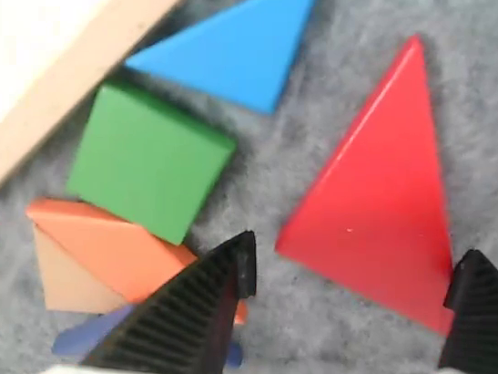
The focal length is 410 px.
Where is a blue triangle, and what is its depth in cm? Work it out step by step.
Pixel: (235, 46)
Edge pixels: (223, 10), (273, 109)
Span in pixels = √((273 - 223)² + (109 - 10)²) = 111 px
True span ≈ 2.5 cm
Distance from the camera = focal length × true span / span in pixels = 410 × 2.5 / 111 = 9.2 cm
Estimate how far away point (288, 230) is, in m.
0.122
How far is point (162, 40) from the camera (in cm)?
10.3
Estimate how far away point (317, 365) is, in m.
0.157
